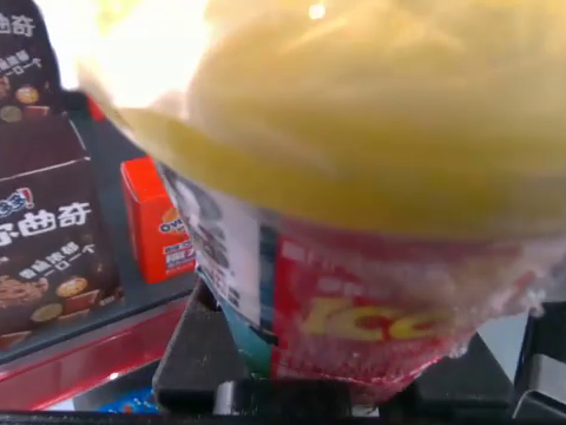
Which one is deeper in the image, the spot at (13, 163) or the spot at (70, 340)?
The spot at (70, 340).
How far away from the viewer does the spot at (53, 265) sit?
Around 8.1 in.
Would you say the spot at (84, 263) or the spot at (92, 357) is farther from the camera?
The spot at (92, 357).
Any idea how far the spot at (13, 163) is from the spot at (70, 340)?
Around 5.5 in.
What's the depth to the spot at (100, 334)?
Around 10.4 in.
Depth estimate for the spot at (158, 237), please.
Around 10.2 in.
